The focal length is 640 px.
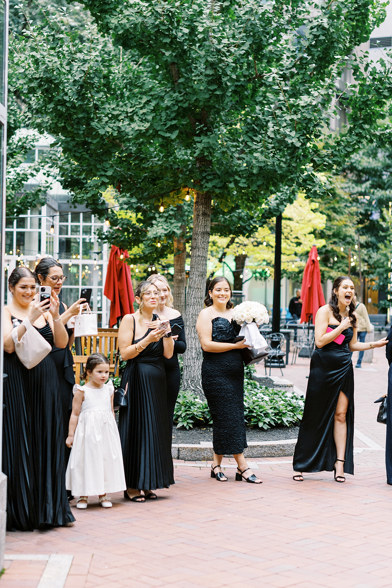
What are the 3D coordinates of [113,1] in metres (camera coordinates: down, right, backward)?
(-3.84, -1.09, -8.35)

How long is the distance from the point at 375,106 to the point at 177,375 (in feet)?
16.2

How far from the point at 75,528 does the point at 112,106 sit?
227 inches

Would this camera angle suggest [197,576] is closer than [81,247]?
Yes

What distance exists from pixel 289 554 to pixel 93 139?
609 cm

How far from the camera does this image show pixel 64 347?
5.38 metres

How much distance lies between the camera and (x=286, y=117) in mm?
7922

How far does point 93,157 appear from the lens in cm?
880

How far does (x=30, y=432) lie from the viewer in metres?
4.80

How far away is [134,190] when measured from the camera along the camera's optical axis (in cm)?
983

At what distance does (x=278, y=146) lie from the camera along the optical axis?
8.13 metres

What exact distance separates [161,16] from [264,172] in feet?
7.48

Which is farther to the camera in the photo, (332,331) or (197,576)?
(332,331)

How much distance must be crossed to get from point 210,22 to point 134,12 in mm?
944

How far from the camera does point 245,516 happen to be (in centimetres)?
524

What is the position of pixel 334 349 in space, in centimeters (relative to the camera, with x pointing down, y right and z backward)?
(57, 143, -659)

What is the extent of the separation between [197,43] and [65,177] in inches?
168

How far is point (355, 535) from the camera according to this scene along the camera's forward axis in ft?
15.7

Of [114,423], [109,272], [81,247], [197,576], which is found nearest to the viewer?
[197,576]

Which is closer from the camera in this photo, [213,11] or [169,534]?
[169,534]

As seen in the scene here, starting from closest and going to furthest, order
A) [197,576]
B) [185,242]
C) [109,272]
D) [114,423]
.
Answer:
1. [197,576]
2. [114,423]
3. [109,272]
4. [185,242]

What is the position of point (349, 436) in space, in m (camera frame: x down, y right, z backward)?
(1.46, 1.57, -6.50)

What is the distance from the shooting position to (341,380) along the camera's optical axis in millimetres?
6539
